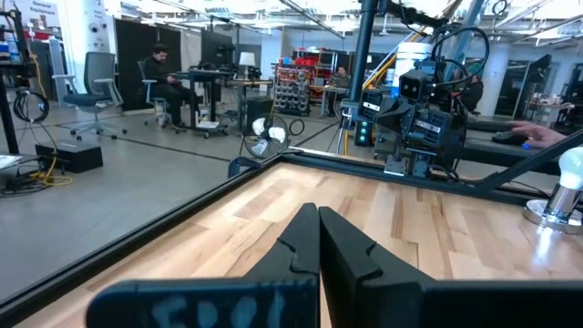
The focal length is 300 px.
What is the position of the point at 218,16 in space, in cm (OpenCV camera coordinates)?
(-96.6, -190.7, 373.1)

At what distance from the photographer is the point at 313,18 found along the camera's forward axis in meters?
3.531

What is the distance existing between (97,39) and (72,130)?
1461mm

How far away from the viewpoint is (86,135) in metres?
2.845

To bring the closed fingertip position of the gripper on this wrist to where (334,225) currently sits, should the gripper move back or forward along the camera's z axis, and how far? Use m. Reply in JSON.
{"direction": "back", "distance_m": 0.022}

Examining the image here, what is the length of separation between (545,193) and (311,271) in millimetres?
611

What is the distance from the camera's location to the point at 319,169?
0.541 meters

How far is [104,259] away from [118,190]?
1.936 m

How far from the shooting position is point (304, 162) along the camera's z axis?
0.564 m

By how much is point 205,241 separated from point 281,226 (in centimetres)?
9.4

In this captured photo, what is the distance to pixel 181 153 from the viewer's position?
2579 millimetres

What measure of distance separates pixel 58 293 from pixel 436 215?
17.59 inches

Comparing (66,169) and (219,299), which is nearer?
(219,299)

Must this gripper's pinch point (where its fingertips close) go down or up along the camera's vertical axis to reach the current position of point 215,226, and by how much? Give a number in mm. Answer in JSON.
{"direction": "down", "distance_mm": 55}

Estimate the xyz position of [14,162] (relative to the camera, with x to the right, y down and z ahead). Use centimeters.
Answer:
(-199.3, -2.9, 207.8)

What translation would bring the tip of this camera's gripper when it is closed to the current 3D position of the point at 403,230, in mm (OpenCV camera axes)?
(131, 64, 271)

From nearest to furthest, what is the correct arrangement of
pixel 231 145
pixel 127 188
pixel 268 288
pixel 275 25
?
pixel 268 288 < pixel 127 188 < pixel 231 145 < pixel 275 25

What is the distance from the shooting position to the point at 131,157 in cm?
246.2

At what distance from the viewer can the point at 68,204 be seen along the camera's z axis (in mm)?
1776

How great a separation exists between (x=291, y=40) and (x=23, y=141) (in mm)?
2947

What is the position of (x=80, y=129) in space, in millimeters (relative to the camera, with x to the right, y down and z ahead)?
(-2067, -357, 2828)

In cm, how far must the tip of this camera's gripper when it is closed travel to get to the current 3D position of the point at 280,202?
32.0

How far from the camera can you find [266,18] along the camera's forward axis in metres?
3.686

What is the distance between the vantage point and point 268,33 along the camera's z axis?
3741 mm

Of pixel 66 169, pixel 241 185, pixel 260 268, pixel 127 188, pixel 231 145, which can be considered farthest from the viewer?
pixel 231 145

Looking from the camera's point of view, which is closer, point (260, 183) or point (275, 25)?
point (260, 183)

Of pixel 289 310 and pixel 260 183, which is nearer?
pixel 289 310
